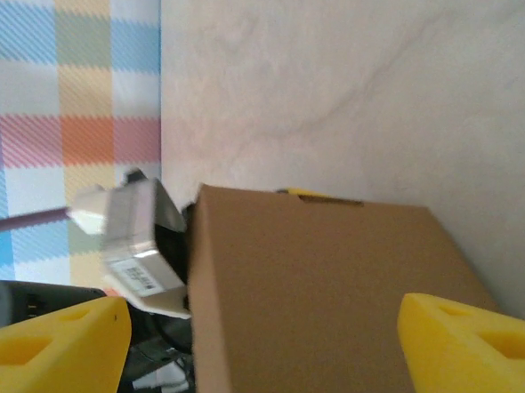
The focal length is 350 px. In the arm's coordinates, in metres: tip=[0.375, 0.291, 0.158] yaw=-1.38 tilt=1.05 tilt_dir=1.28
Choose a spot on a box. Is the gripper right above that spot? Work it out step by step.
Box: at (300, 280)
Going straight down, the gripper lands at: (511, 240)
Error right in the image: about -0.027 m
Error up in the image: about -0.005 m
Image right, in the arm's axes = (cos(yaw), sin(yaw)) = (cos(-1.38), sin(-1.38)) = (0.190, -0.982)
Image up, in the arm's axes = (-sin(yaw), cos(yaw)) = (0.982, 0.190)
Move = error right * image right + error up * image up = -0.027 * (0.190, -0.982) + (-0.005) * (0.982, 0.190) = (-0.010, 0.026) m
New position = tip + move = (0.375, 0.291) + (-0.010, 0.026) = (0.365, 0.317) m
Length of the move = sqrt((-0.010)^2 + 0.026^2) = 0.028 m
Lined up (within 0.02 m)? 0.028 >= 0.02, so no
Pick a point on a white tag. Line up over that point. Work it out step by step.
White tag: at (132, 273)
Going straight down, the gripper lands at: (511, 240)
Error right in the image: about -0.075 m
Error up in the image: about -0.006 m
Image right, in the arm's axes = (cos(yaw), sin(yaw)) = (cos(-1.38), sin(-1.38)) = (0.190, -0.982)
Image up, in the arm's axes = (-sin(yaw), cos(yaw)) = (0.982, 0.190)
Move = error right * image right + error up * image up = -0.075 * (0.190, -0.982) + (-0.006) * (0.982, 0.190) = (-0.020, 0.073) m
New position = tip + move = (0.375, 0.291) + (-0.020, 0.073) = (0.355, 0.364) m
Length of the move = sqrt((-0.020)^2 + 0.073^2) = 0.076 m
Lined up to begin with (within 0.02 m)? 0.076 >= 0.02, so no
